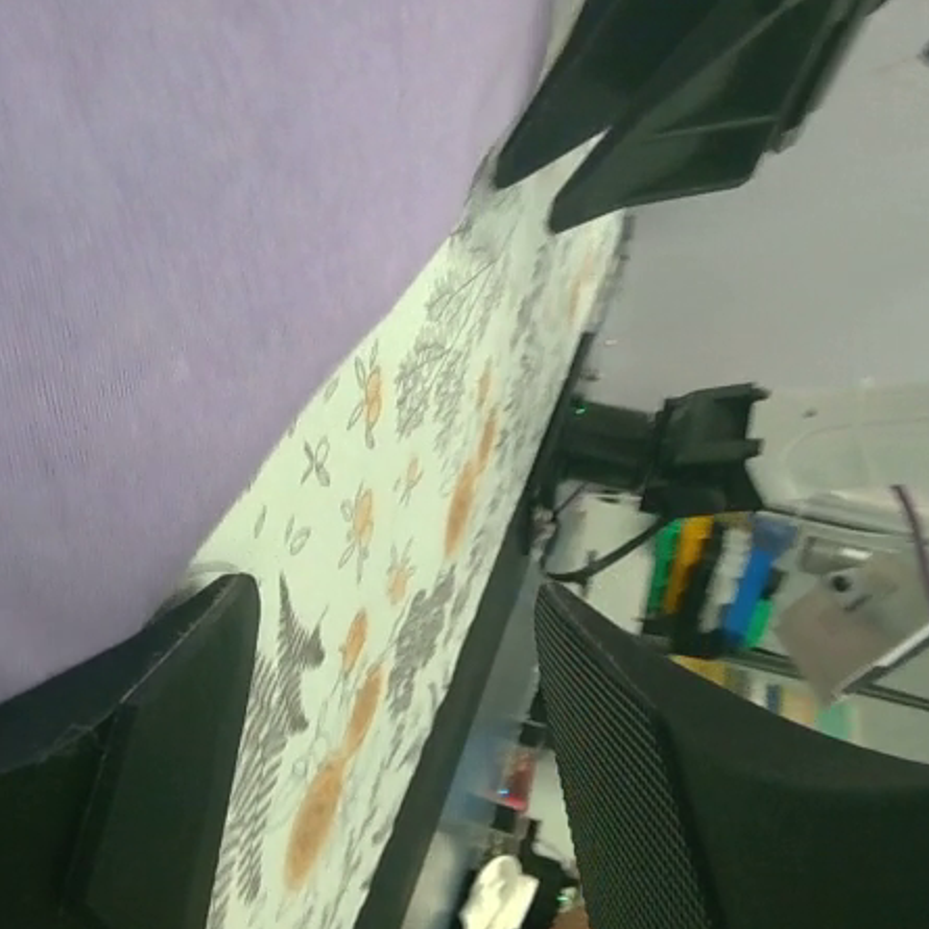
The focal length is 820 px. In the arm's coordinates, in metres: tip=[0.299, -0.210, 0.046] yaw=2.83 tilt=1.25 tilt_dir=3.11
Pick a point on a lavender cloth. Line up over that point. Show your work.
Lavender cloth: pixel (72, 232)
Spot straight below the gripper: (230, 556)
Offset right in the picture ≈ -0.030 m
Offset up in the picture ≈ 0.071 m
Picture right, in the arm's axes = (cos(yaw), sin(yaw)) = (cos(2.83), sin(2.83)) = (-0.952, 0.307)
Picture up, in the arm's axes = (-sin(yaw), cos(yaw)) = (-0.307, -0.952)
Move = offset right · picture right + offset up · picture up = -0.030 · (-0.952, 0.307) + 0.071 · (-0.307, -0.952) = (0.007, -0.077) m
Target = tip + move = (0.299, -0.210) + (0.007, -0.077) = (0.306, -0.287) m
Distance to move = √(0.007² + (-0.077)²) = 0.077 m
Lined up already (within 0.02 m)? 0.077 ≥ 0.02, so no
